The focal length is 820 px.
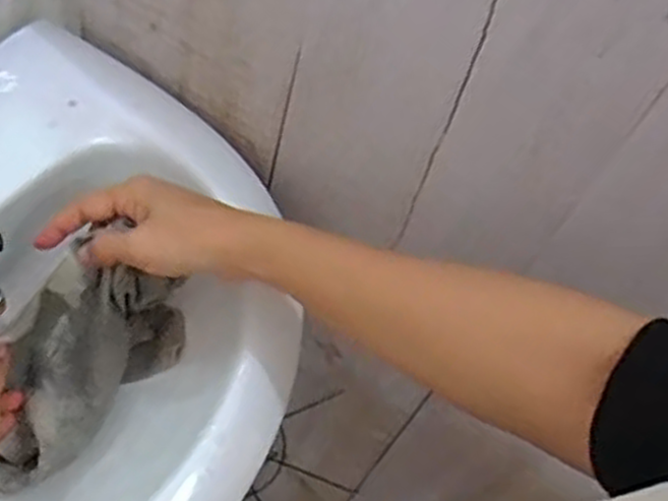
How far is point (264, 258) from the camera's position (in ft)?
1.58

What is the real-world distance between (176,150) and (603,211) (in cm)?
28.7

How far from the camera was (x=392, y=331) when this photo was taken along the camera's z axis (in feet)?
1.50

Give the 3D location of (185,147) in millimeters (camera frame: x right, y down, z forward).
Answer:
(-109, -76, 593)

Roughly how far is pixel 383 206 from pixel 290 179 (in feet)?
0.25

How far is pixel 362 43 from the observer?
1.680 ft

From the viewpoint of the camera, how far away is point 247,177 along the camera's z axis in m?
0.61

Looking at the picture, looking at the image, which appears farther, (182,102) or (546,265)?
(182,102)

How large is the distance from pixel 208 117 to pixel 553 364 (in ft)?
1.11

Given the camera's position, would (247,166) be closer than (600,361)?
No

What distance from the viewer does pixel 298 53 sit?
544 mm

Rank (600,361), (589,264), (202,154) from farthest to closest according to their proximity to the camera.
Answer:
1. (202,154)
2. (589,264)
3. (600,361)

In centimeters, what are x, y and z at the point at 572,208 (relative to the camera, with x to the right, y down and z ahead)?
(14.1, -2.5, 51.8)

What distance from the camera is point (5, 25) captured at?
0.59 metres

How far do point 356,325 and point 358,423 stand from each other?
0.42 m

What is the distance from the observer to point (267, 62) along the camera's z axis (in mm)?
561

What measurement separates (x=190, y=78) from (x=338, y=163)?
0.444ft

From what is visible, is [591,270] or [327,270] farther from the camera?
[591,270]

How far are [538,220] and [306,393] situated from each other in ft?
1.25

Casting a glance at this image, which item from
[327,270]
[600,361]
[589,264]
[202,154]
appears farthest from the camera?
[202,154]

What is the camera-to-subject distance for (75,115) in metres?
0.58

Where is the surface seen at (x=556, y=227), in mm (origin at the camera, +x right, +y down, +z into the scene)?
(136, -14, 533)

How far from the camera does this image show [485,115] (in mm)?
503
